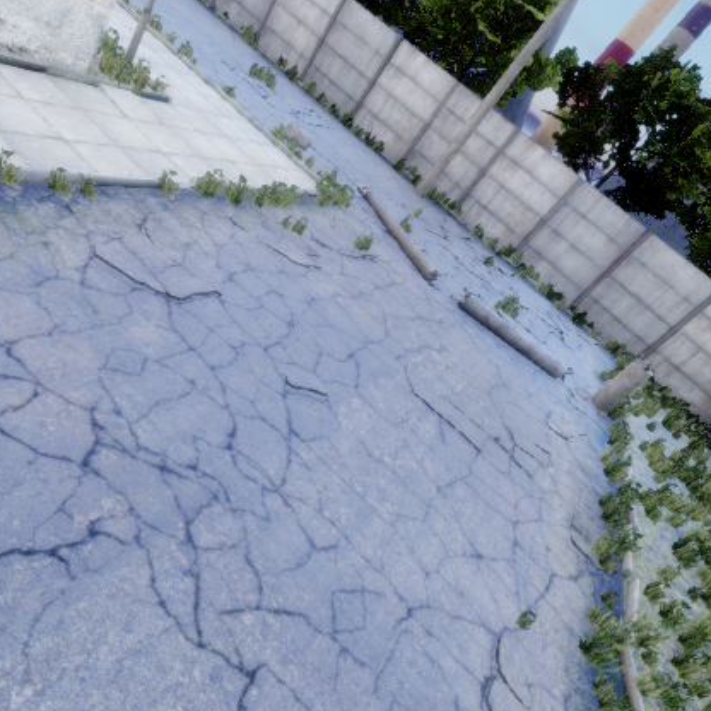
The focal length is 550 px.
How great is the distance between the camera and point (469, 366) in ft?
35.3

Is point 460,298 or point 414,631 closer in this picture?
point 414,631

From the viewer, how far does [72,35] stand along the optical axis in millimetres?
8882

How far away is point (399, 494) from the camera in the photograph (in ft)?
21.0

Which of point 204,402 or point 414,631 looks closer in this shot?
point 414,631

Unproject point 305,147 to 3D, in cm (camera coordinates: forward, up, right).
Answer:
(1476, 566, -142)

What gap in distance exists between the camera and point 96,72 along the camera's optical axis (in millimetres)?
10218

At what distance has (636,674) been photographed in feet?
21.2

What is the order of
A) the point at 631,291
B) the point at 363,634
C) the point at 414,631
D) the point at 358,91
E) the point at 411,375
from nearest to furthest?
1. the point at 363,634
2. the point at 414,631
3. the point at 411,375
4. the point at 631,291
5. the point at 358,91

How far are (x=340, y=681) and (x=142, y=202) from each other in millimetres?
6542

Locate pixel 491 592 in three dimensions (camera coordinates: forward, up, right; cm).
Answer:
(615, -259, 146)

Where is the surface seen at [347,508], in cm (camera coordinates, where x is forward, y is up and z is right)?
(568, -158, -10)

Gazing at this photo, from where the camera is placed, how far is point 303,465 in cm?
573

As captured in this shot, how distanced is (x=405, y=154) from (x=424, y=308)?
12.5 meters

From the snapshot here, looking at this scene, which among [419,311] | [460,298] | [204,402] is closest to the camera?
[204,402]

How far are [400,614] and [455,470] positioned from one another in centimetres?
277

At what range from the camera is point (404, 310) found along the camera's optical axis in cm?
1086

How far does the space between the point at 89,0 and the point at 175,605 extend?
961 centimetres

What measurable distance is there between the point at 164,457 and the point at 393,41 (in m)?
21.1

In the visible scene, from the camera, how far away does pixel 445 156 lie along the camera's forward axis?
1970cm

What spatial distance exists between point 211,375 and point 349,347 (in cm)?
286

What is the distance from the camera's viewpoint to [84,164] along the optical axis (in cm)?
744

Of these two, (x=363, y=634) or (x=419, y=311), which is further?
(x=419, y=311)
